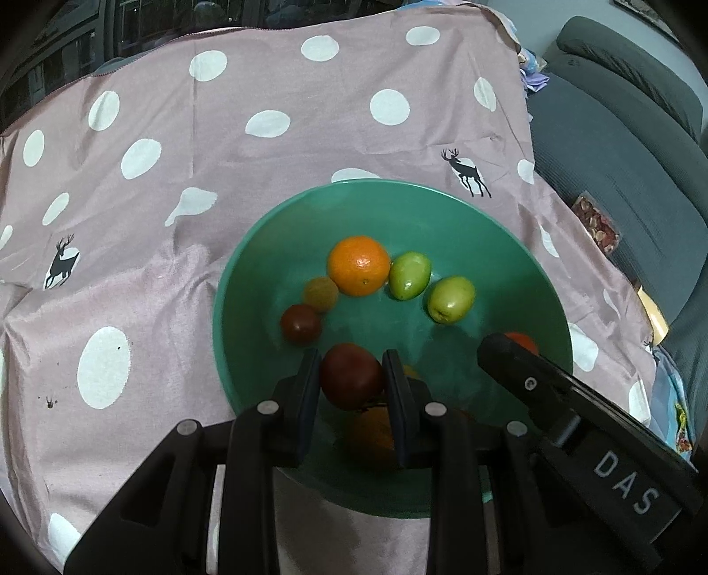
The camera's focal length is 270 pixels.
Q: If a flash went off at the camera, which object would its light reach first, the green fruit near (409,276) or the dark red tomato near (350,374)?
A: the dark red tomato
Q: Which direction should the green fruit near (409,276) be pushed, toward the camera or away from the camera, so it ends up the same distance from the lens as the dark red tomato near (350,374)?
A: toward the camera
